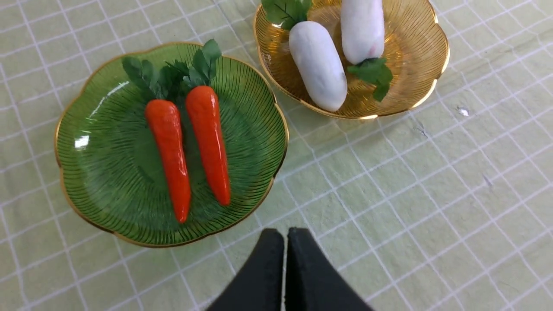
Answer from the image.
The depth of the point at (339, 28) exceeds that of the point at (255, 144) by 8.1 centimeters.
Between the point at (99, 255) and the point at (405, 98), the one more in the foreground is the point at (99, 255).
The segment joining the point at (99, 255) and the point at (177, 198) has a length of 9.9 centimeters.
The point at (185, 229) appears at a camera distance of 41.7 centimeters.
